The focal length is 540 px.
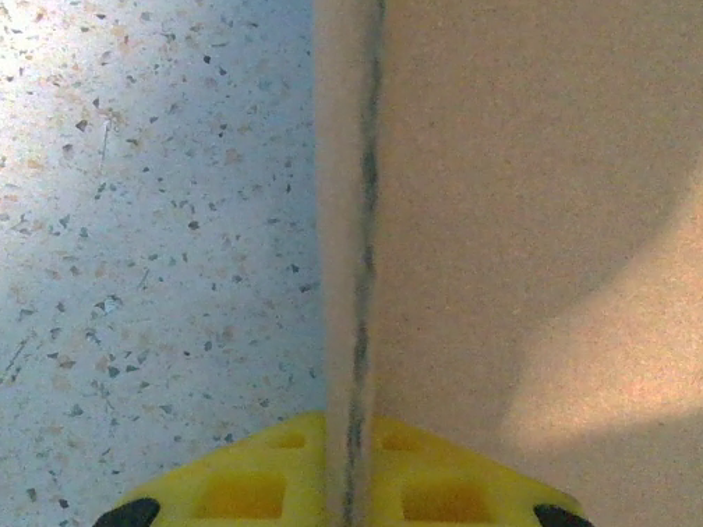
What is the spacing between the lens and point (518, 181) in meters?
0.130

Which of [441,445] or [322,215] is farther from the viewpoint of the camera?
[322,215]

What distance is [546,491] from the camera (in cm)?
6.7

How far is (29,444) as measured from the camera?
0.122 metres

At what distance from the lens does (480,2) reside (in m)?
0.136

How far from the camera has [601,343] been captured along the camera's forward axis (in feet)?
0.424

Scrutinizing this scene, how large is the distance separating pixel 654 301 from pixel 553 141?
45 millimetres

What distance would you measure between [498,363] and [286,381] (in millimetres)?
51

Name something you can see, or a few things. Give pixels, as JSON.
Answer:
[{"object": "thin upright cardboard wall", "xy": [359, 191]}]

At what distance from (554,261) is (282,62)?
0.088m

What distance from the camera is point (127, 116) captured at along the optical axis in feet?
0.449

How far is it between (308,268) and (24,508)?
0.085m

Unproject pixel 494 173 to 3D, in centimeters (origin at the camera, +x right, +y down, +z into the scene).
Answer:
(3.4, -2.2, 13.1)

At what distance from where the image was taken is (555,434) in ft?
0.422

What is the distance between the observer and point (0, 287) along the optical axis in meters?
0.126

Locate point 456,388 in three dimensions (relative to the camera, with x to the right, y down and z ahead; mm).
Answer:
(24, 29, 128)

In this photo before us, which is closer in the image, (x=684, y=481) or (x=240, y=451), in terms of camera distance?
(x=240, y=451)
